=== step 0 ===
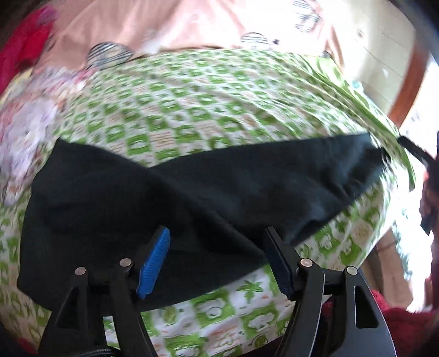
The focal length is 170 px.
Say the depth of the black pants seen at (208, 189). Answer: approx. 17.9 centimetres
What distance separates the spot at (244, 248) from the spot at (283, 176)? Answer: approx. 10.7 centimetres
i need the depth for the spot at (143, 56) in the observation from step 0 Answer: approx. 39.1 centimetres
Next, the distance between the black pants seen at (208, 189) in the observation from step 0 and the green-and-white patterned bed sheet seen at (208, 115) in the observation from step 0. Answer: approx. 18.5 centimetres
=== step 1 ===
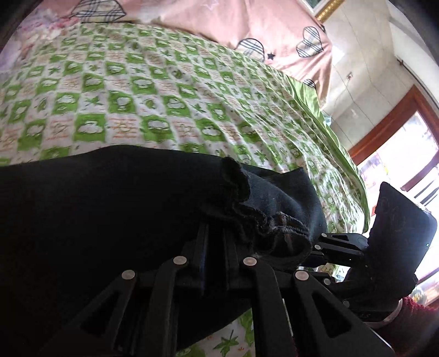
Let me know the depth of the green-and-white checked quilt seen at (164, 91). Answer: approx. 22.2 centimetres
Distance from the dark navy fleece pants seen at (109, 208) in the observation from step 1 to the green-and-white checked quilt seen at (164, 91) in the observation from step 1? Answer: approx. 20.2 centimetres
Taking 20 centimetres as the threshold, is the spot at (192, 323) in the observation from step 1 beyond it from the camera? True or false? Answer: false
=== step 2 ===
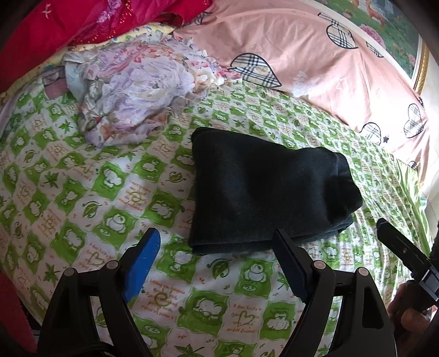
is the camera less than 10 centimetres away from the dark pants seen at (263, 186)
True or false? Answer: false
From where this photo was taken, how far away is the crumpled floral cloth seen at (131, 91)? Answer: approx. 23.8 centimetres
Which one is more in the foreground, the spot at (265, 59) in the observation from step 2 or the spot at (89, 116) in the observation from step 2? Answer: the spot at (89, 116) in the observation from step 2
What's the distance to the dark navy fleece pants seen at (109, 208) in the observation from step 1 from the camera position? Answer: approx. 9.7 centimetres
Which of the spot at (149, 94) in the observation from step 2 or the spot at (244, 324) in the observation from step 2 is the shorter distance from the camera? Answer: the spot at (244, 324) in the observation from step 2
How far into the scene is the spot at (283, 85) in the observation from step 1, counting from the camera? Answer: approx. 56.1 centimetres
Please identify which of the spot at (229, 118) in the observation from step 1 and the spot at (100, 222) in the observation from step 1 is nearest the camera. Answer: the spot at (100, 222) in the observation from step 1
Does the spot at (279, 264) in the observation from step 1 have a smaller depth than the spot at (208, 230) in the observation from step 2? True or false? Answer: true
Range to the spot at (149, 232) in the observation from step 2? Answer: approx. 10.6 centimetres
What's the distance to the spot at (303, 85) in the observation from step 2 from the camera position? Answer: approx. 41.6 centimetres
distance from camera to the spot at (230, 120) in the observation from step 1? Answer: approx. 27.9 centimetres
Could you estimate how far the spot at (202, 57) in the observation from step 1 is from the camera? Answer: approx. 34.3 centimetres
